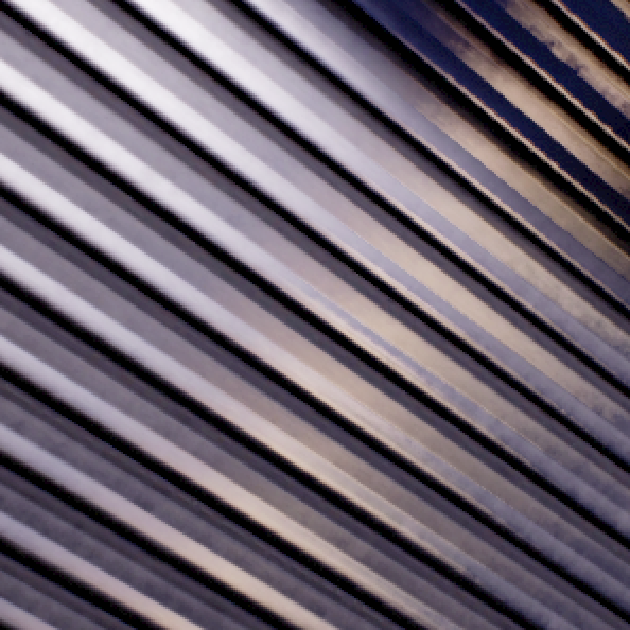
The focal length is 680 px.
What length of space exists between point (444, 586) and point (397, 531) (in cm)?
17

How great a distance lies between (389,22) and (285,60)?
0.23 meters

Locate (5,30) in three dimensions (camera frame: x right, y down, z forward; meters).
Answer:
(-0.56, -0.51, 1.17)

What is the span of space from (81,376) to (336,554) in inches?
24.8

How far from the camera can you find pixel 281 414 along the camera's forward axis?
1.37 m

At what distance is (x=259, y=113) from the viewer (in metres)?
1.29

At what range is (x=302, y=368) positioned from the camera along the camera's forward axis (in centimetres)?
137

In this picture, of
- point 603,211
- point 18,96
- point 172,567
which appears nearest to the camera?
point 18,96

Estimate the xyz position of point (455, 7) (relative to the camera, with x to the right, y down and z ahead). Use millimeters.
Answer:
(281, -626, 1342)

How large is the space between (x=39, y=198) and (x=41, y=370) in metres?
0.32

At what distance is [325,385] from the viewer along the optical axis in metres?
1.38

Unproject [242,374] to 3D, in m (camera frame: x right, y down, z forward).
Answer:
(-0.14, 0.11, 1.34)

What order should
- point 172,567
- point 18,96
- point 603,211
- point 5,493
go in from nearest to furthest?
point 18,96
point 5,493
point 172,567
point 603,211

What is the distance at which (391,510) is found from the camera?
145 cm

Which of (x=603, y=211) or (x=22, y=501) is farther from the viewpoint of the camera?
(x=603, y=211)

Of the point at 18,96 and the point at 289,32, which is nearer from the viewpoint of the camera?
the point at 18,96

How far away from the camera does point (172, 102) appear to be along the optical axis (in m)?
1.25

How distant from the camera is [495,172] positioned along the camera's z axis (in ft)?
4.61

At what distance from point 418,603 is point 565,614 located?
1.14ft

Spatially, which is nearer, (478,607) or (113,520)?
(113,520)

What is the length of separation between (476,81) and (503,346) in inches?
21.8

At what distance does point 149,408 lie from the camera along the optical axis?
131 cm

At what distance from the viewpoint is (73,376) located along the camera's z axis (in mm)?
1273
